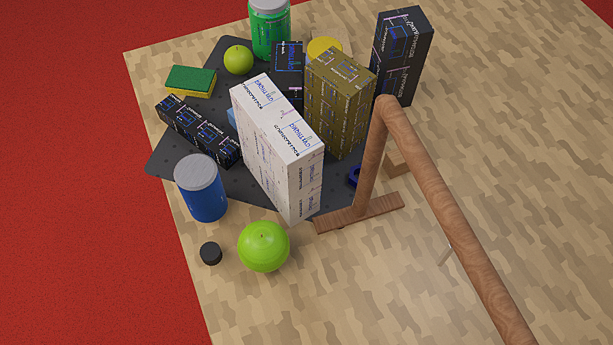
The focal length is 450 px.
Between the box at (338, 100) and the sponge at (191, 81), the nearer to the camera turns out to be the box.
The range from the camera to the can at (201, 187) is 67.0 cm.
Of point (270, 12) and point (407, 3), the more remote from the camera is point (407, 3).
